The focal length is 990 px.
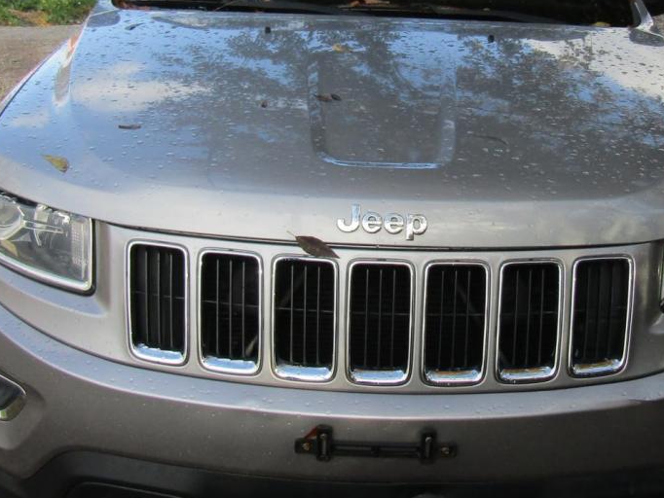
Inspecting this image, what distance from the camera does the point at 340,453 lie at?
1.89 m

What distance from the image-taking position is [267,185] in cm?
192

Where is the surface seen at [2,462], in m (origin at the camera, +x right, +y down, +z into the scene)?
(-0.67, 0.43, 2.08)

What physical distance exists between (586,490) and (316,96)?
3.41ft

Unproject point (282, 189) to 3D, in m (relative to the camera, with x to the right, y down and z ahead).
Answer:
(-0.09, -0.12, 1.91)

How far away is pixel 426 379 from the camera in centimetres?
191

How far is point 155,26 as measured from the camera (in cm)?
285

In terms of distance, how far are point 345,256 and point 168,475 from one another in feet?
1.75

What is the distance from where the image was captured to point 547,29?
2.89 metres

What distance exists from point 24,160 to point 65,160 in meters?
0.11

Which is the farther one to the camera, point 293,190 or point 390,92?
point 390,92

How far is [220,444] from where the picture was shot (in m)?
1.90

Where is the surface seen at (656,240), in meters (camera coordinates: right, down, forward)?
(0.64, -0.02, 1.93)

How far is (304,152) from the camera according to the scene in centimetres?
202

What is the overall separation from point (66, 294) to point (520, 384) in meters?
0.91

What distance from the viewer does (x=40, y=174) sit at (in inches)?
81.4

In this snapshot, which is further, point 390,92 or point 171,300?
point 390,92

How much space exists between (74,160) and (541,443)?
1.10 metres

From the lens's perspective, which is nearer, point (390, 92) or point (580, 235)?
point (580, 235)

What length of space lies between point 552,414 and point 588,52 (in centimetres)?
123

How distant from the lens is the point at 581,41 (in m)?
2.81
